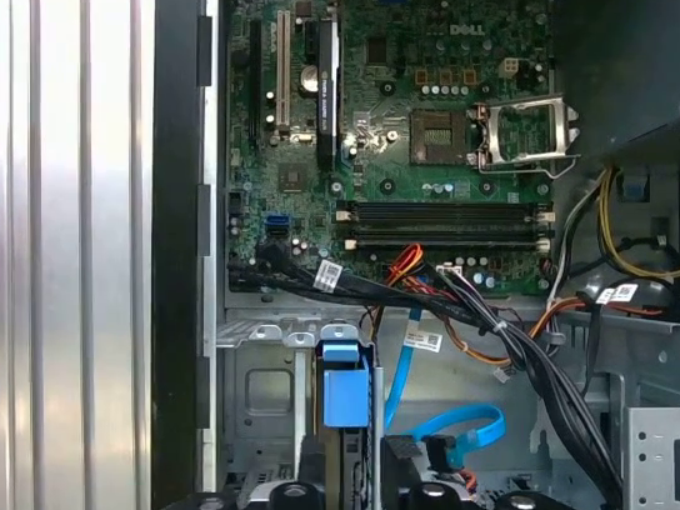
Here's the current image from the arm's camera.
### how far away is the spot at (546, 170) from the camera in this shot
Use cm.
roughly 36.9 cm

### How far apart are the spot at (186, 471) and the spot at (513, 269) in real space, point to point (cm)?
roughly 27.4 cm

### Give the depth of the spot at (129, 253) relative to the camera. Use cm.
roughly 38.3 cm

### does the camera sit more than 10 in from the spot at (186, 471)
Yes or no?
no

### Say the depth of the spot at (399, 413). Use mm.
roughly 387 mm

